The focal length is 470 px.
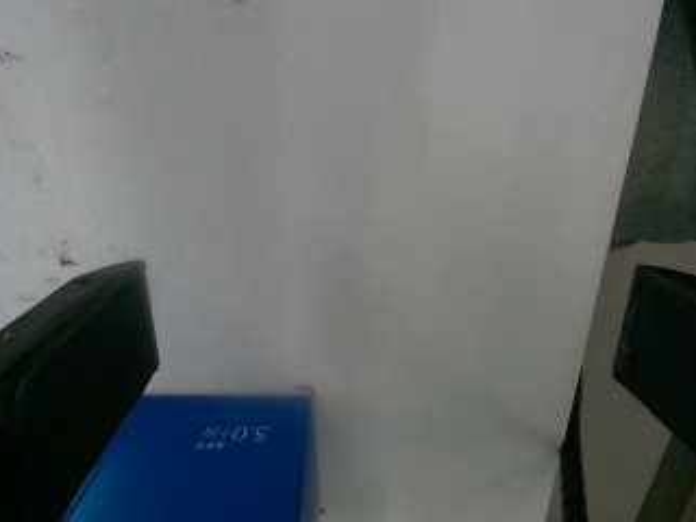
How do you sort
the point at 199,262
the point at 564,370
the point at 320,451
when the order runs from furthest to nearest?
the point at 320,451, the point at 564,370, the point at 199,262

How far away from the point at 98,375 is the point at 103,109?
0.511ft

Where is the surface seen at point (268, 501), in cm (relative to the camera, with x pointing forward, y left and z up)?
(19.3, 3.3, -9.9)

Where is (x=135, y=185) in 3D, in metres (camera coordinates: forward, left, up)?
(0.204, 0.093, 0.033)

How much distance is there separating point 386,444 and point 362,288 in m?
0.101

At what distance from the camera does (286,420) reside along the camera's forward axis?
233 mm

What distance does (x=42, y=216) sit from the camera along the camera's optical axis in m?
0.209

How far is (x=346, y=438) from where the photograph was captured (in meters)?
0.264

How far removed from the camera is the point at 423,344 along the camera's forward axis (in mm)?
239

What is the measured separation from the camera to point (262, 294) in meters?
0.227

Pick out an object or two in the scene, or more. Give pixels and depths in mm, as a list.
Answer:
- box (214,457): 212 mm

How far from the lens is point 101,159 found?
0.199 metres

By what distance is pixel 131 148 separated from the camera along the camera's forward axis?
0.648ft

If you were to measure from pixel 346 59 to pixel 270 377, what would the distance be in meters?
0.159

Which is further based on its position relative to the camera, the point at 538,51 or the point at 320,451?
the point at 320,451

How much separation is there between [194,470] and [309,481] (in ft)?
0.182

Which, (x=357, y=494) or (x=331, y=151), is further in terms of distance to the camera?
(x=357, y=494)

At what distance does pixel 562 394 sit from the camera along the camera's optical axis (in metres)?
0.253
